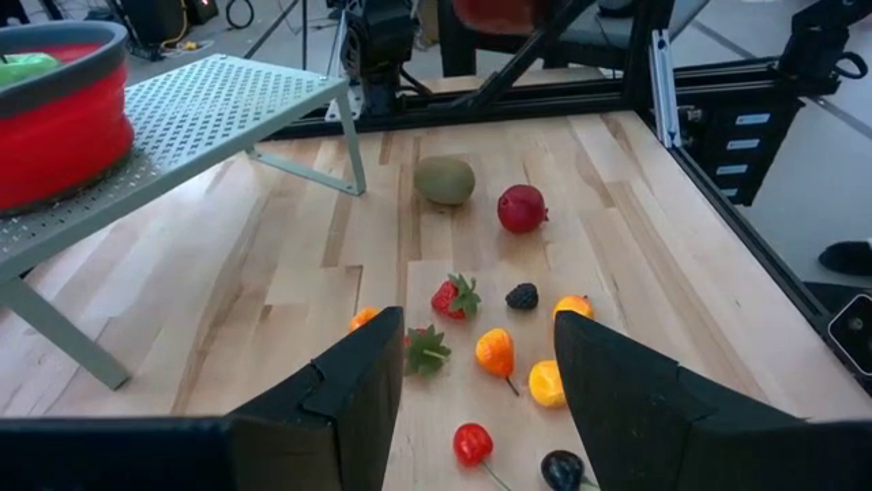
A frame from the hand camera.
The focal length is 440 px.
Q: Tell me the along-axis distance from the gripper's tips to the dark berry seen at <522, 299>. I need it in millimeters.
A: Roughly 232mm.
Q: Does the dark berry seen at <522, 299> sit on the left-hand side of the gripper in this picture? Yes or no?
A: No.
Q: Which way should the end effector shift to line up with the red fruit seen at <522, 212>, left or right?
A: Right.
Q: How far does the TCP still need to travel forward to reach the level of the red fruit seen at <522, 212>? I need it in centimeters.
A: Roughly 31.4cm.
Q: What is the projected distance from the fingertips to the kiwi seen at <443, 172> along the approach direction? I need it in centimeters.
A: Roughly 37.1cm.
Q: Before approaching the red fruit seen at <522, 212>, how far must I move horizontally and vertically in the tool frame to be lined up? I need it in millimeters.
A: 68mm right, 55mm down.
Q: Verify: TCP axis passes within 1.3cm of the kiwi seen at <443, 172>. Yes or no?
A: No.
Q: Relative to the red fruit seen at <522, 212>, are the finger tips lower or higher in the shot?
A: Lower.
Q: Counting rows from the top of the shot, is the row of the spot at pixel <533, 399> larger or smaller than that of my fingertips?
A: Larger.
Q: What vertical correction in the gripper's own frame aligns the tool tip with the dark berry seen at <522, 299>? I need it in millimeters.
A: 107mm down.
